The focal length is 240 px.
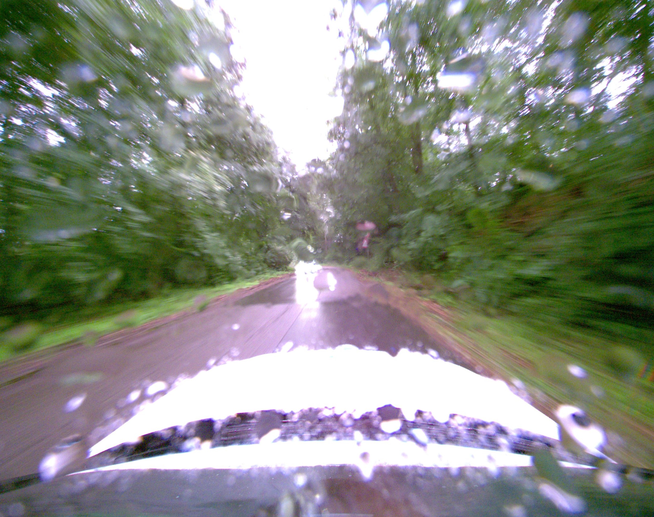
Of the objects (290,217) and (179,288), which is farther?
(290,217)

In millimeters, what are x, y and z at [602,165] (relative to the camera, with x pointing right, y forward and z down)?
(4890, 4412, -1632)

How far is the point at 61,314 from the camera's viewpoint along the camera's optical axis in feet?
25.5

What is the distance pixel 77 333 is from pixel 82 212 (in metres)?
3.57

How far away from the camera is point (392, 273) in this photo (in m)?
18.0

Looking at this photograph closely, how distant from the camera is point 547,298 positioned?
575 centimetres

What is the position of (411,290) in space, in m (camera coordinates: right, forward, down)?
(3.71, 11.34, 1.52)

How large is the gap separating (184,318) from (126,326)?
1281mm

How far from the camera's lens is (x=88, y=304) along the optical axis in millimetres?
9116

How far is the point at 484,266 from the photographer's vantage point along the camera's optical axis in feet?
28.3

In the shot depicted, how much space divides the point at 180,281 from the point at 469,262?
605 inches

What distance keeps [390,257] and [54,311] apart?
61.2 feet

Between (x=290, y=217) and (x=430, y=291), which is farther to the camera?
(x=290, y=217)

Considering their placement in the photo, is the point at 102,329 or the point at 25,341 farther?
the point at 102,329

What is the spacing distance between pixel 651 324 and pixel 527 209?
839cm

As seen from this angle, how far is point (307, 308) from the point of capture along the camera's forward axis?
736 cm

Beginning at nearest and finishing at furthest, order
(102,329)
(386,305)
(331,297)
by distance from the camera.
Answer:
1. (102,329)
2. (386,305)
3. (331,297)

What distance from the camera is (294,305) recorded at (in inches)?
320

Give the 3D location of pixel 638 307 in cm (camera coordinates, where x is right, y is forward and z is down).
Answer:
(604, 481, 97)

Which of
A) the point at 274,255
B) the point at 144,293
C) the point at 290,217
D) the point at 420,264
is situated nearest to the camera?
the point at 144,293

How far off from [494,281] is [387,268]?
36.5ft

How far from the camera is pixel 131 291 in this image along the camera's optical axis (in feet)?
39.7

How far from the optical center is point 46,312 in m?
7.57
